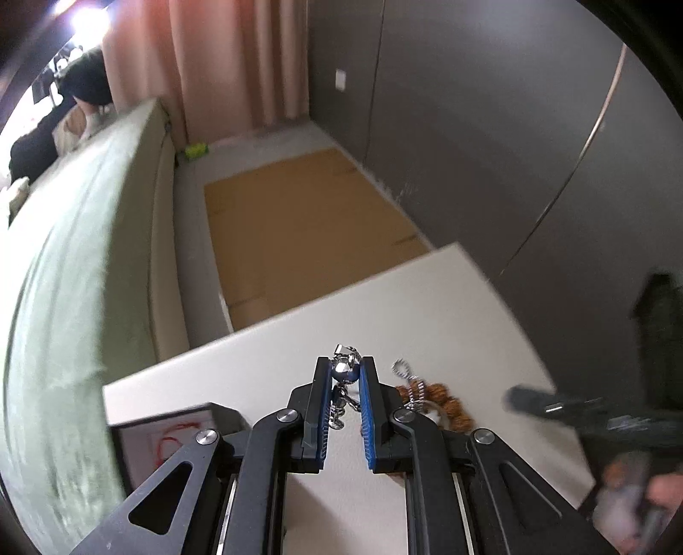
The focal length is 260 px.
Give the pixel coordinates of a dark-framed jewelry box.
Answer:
[167,440]

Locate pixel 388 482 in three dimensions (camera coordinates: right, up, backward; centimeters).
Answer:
(3.6, -14.8, -17.1)

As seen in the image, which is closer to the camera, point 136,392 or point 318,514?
point 318,514

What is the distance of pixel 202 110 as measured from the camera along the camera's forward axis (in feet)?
3.113

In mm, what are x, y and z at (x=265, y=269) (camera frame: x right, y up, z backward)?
(-241, 86, -789)

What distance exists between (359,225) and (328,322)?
0.711 m

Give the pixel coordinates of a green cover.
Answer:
(86, 256)

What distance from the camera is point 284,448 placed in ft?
0.226

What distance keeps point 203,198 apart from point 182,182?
239 millimetres

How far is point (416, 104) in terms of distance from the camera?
0.613 m

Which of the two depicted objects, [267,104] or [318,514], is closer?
[318,514]

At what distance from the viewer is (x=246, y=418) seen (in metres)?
0.192

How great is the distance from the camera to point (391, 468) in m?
0.068

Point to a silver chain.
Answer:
(344, 355)

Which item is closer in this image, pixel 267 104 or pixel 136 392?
pixel 136 392

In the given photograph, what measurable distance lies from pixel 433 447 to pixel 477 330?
8.01 inches

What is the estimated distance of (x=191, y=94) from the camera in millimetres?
836

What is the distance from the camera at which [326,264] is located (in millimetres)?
804

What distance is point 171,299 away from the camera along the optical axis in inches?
20.95

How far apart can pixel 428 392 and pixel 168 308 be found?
0.551 metres

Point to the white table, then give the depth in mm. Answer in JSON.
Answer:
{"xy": [427, 308], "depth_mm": 247}

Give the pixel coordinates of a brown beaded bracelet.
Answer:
(448, 406)
